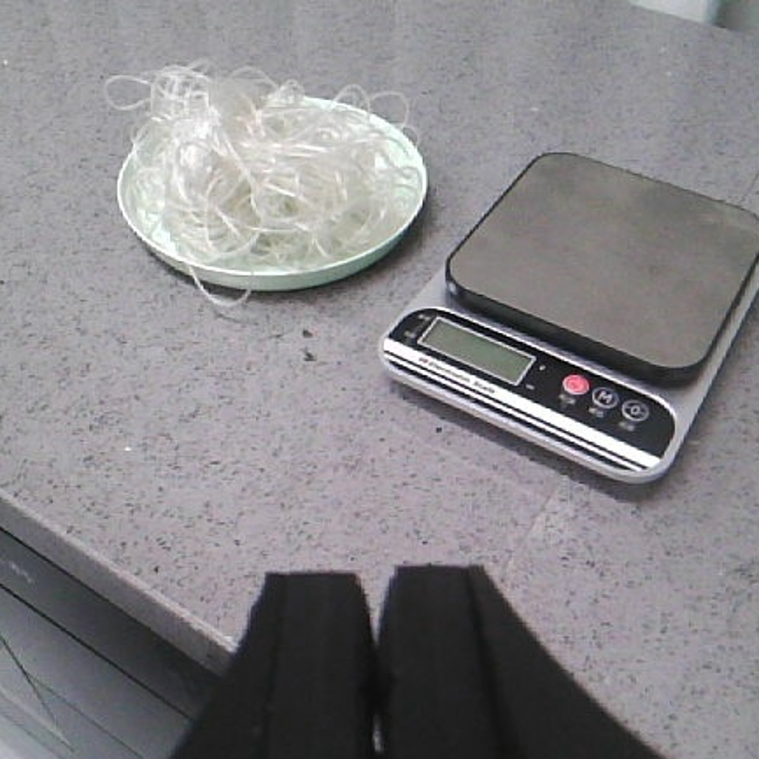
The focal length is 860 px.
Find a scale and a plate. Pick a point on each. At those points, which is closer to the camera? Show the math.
Scale: pixel (577, 325), depth ≈ 41.4 cm
Plate: pixel (262, 279), depth ≈ 46.3 cm
Compare the depths: 41.4 < 46.3
Closer: scale
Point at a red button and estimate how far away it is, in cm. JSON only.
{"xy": [577, 384], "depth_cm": 40.6}
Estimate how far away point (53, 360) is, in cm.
44.3
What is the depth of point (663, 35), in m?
0.696
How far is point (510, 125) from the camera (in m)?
0.602
